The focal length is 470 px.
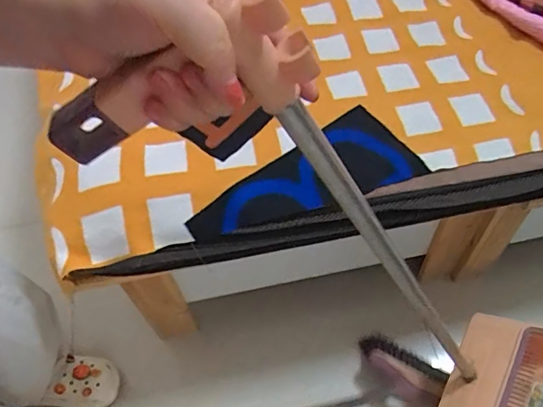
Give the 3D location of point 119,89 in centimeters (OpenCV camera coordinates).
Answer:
(-7.5, -5.6, 25.2)

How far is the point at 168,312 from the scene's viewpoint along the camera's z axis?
3.041 ft

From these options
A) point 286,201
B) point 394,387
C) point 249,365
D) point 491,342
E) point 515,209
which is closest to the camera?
point 286,201

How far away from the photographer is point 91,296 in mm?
1219

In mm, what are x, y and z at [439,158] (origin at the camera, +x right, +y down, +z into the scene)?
(251, -67, 683)

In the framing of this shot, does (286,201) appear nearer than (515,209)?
Yes

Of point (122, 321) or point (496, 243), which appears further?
point (122, 321)

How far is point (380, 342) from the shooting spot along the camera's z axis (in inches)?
39.65

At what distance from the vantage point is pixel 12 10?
235mm

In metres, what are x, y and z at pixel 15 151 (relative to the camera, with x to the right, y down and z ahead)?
(-0.680, -0.132, 1.351)

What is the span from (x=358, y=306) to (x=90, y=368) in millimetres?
589

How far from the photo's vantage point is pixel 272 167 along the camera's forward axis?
66.6 centimetres

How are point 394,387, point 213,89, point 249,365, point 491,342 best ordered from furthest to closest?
point 249,365 → point 394,387 → point 491,342 → point 213,89

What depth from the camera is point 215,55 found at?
0.755 feet

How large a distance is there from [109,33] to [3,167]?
126.5 centimetres

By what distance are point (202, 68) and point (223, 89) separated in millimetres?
13

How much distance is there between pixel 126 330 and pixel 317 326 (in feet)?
1.608

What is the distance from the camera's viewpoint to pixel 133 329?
3.949 ft

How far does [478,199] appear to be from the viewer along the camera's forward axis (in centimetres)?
70.7

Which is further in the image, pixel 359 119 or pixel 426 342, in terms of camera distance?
pixel 426 342

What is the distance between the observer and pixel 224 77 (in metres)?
0.238

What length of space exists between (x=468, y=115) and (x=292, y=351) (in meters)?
0.689

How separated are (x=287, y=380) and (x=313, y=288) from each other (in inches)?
9.30
